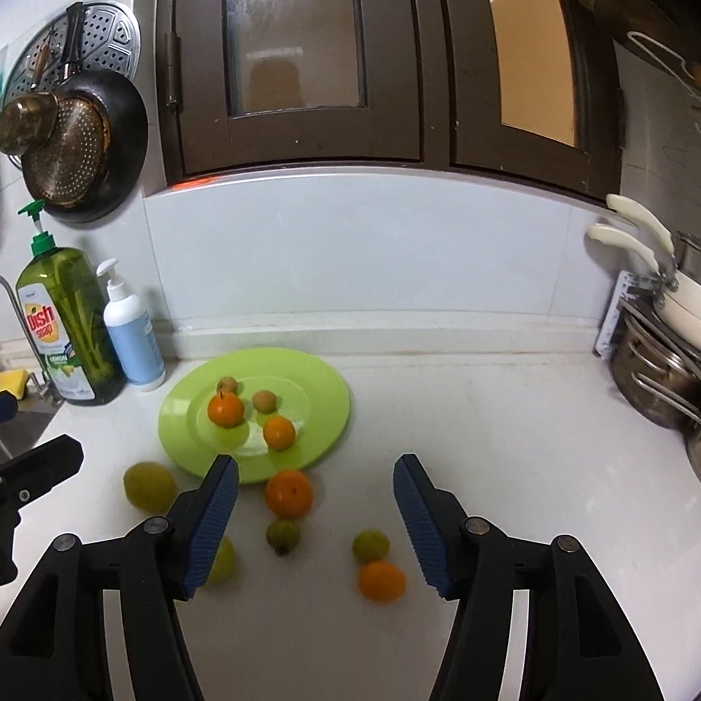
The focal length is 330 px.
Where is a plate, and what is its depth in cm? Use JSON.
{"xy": [312, 392], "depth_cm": 39.4}
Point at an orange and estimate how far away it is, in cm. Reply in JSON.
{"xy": [288, 493], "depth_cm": 25.7}
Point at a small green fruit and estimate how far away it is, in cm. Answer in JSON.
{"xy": [282, 534], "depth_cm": 23.7}
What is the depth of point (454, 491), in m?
0.28
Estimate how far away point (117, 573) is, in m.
0.06
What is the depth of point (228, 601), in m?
0.21
